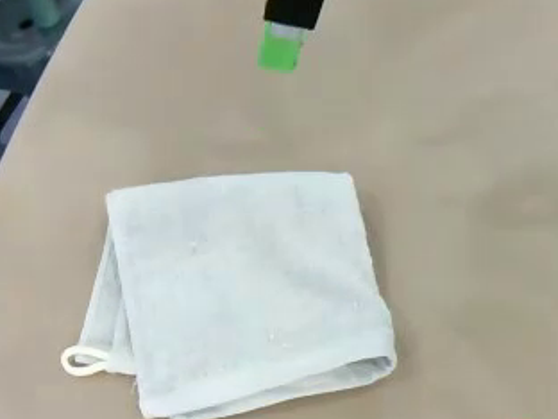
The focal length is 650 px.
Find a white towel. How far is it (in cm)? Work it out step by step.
Location: (236, 301)
Endpoints: (87, 316), (372, 276)
Size in the image = √((372 - 87)² + (316 - 276)²) = 288 px
Actual size ≈ 21.8 cm
Depth = focal length · actual size / size in the image = 650 · 21.8 / 288 = 49.2 cm
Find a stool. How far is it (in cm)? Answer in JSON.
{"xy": [6, 47], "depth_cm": 121.8}
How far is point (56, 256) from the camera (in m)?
0.487
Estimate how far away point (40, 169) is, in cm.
52.6
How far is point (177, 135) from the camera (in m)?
0.545
